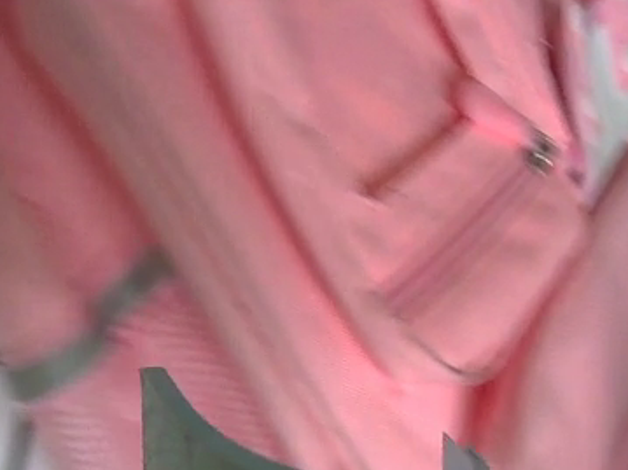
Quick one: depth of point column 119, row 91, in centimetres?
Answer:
Roughly 15 centimetres.
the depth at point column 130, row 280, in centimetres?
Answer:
Roughly 18 centimetres.
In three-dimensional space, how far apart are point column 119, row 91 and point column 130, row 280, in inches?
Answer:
Roughly 2 inches.
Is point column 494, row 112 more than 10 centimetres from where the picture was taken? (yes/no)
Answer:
Yes.
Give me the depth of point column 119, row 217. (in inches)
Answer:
Roughly 7 inches.
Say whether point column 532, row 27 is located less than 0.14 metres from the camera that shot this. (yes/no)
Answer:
No.
